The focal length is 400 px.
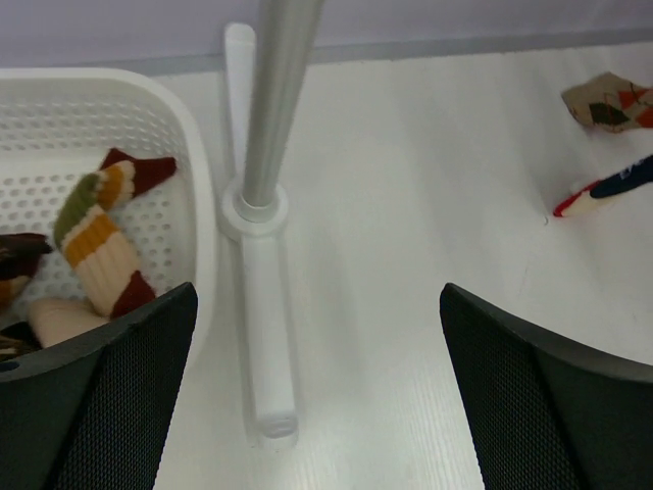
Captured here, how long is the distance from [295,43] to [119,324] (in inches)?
4.68

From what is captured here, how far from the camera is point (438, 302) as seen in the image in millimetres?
349

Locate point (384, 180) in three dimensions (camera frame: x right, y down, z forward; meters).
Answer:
(0.053, -0.063, 0.378)

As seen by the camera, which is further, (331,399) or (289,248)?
(289,248)

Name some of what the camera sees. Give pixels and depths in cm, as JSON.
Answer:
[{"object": "striped sock", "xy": [97, 230], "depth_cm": 27.6}]

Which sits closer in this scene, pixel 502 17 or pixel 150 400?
pixel 150 400

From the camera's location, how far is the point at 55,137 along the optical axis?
1.049 feet

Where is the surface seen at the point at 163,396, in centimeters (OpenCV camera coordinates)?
(-4.9, 4.4, 11.8)

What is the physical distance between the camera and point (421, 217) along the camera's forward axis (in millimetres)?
371

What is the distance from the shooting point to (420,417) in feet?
1.044

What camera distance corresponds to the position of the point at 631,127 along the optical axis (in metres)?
0.375

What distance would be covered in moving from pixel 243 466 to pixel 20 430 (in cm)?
26.5

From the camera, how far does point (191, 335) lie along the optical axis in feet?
0.468

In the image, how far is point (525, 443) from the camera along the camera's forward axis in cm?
9.0

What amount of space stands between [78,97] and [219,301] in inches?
7.23

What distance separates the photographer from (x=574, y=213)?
378 millimetres

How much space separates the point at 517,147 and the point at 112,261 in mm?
386

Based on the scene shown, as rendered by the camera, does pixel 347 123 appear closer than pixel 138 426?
No
